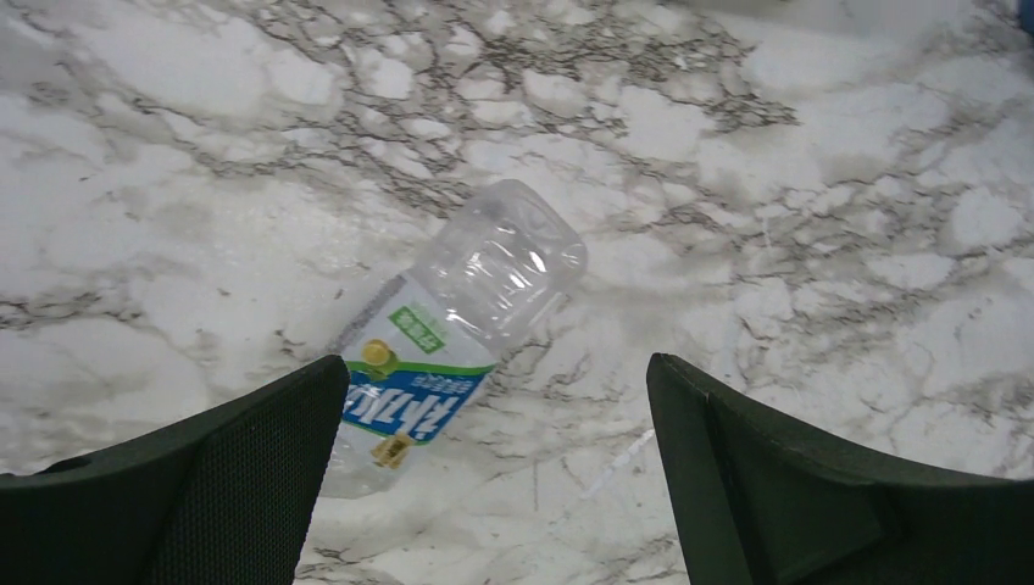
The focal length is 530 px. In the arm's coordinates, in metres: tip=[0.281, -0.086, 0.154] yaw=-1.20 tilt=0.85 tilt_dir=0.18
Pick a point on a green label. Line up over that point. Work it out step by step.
Green label: at (411, 326)
Spot straight below the gripper: (462, 333)
Error right in the image ≈ -0.022 m
Error up in the image ≈ 0.004 m
Image right, in the arm's axes = (cos(yaw), sin(yaw)) = (cos(-1.20), sin(-1.20)) = (0.362, -0.932)
Image up, in the arm's axes = (-sin(yaw), cos(yaw)) = (0.932, 0.362)
Move = error right × image right + error up × image up = -0.022 × (0.362, -0.932) + 0.004 × (0.932, 0.362) = (-0.004, 0.022) m
New position = tip + move = (0.281, -0.086) + (-0.004, 0.022) = (0.277, -0.064) m
Length of the move = √((-0.004)² + 0.022²) = 0.022 m
Lined up already (within 0.02 m)? 0.022 ≥ 0.02, so no
